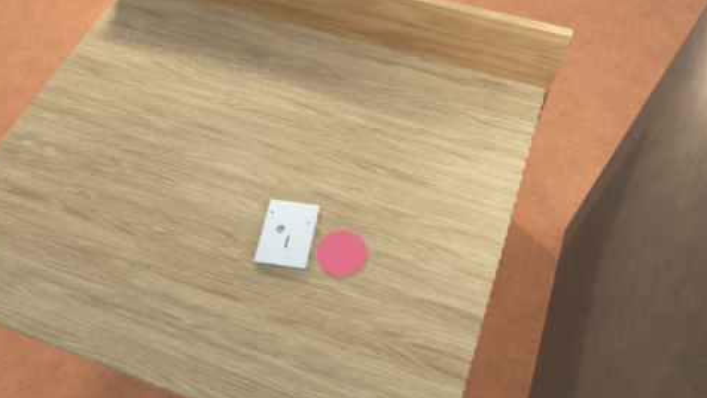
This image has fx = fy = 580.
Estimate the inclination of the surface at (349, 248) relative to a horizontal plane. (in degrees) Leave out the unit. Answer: 0
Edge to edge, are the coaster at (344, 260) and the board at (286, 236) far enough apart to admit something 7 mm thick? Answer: yes
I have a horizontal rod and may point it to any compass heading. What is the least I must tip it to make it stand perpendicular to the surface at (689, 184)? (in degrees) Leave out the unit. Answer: 0
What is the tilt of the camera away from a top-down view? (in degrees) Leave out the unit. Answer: 30
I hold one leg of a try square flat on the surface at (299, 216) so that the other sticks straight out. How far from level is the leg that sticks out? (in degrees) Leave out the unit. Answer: 89
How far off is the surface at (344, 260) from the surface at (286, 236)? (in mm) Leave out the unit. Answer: 126
